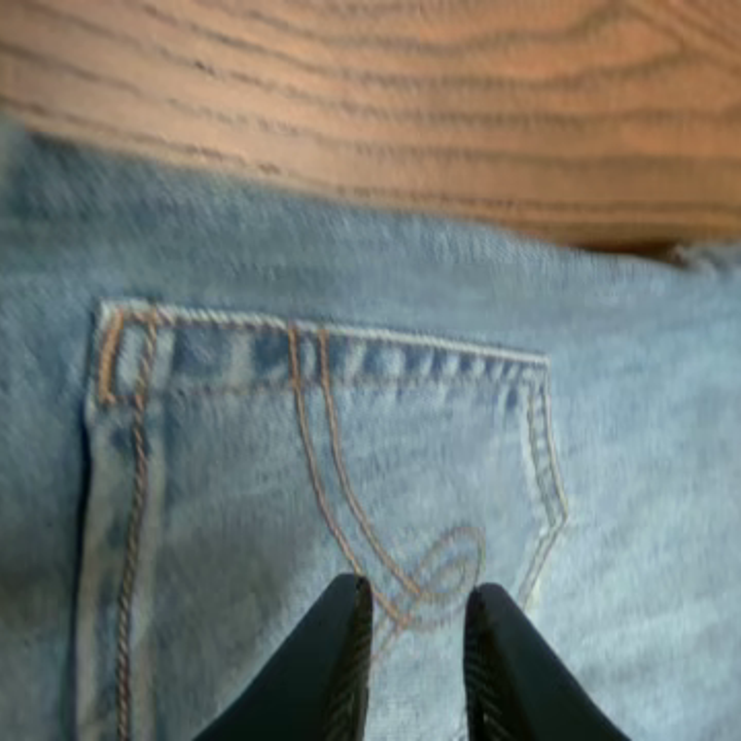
Operator: For a person standing where the camera is and facing the same way, which hand, left or right, is farther from the jeans @ (161, 392)?
Robot: Right
Operator: To push the jeans @ (161, 392) off the nearer of the photo's left and right edges, which side of it do I poke, right or left?
Robot: Right
